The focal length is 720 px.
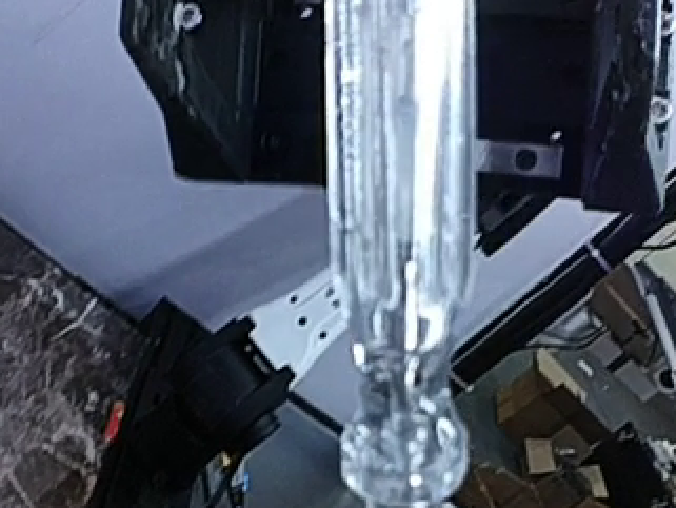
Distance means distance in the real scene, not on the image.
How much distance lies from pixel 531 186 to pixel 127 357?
53.0 cm

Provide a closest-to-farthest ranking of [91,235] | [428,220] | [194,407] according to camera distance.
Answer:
[428,220] < [194,407] < [91,235]

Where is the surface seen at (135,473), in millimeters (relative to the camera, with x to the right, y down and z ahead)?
(-161, 170, 537)

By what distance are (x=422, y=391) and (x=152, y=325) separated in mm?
675

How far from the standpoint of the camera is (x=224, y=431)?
0.499 metres

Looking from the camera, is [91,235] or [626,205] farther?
[91,235]

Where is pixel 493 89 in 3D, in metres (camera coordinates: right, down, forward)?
(0.043, -0.046, 0.195)

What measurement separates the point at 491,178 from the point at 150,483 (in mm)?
443

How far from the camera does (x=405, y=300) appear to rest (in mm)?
64

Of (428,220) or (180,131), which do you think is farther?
(180,131)

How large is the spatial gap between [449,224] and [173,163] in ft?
0.395

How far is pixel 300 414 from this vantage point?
2.614 feet

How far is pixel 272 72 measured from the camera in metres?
0.199

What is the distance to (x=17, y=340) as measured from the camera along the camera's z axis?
21.72 inches

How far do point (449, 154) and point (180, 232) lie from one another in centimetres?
67.7

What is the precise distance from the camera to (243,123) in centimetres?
18.0

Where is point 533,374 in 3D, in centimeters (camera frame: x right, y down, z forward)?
(105.9, 64.5, 377.7)

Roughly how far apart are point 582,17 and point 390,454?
145mm

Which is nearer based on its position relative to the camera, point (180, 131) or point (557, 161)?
point (180, 131)

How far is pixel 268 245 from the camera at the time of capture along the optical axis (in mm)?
728

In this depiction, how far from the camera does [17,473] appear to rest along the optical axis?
462 mm

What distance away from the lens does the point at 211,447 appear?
52.9 centimetres

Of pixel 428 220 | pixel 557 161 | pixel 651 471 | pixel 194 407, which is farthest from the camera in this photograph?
pixel 651 471
